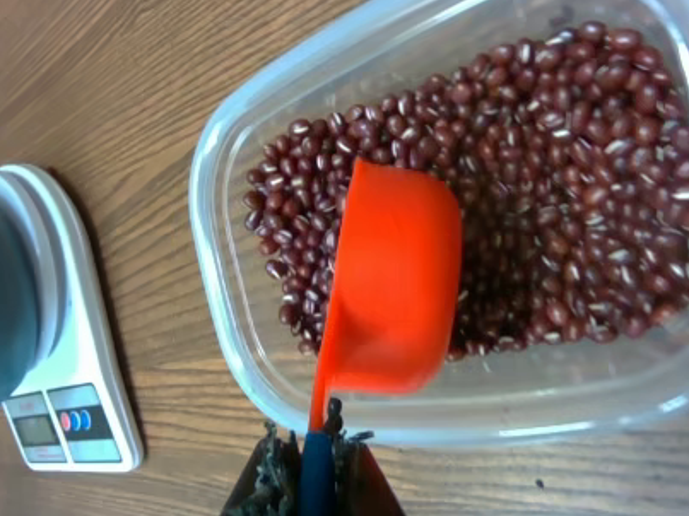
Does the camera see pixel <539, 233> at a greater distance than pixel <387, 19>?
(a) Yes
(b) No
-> a
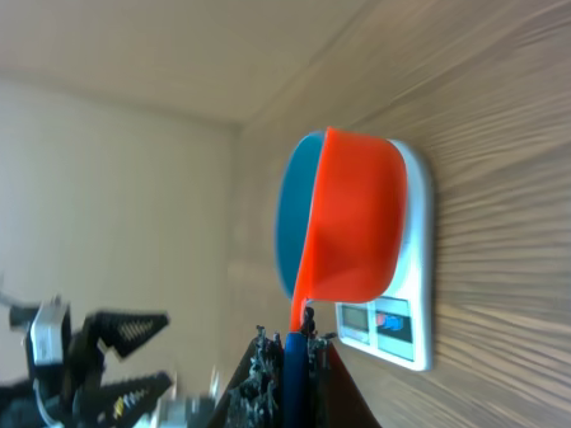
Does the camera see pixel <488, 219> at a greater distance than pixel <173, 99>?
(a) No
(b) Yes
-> a
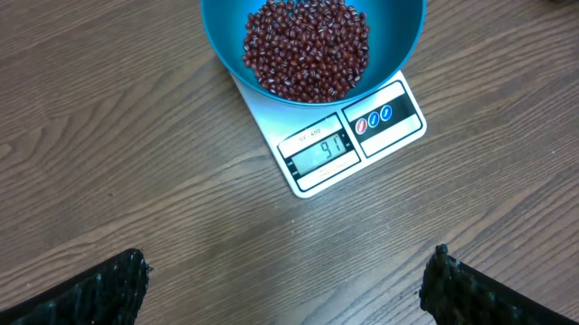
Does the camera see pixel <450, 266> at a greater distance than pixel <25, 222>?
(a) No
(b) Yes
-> a
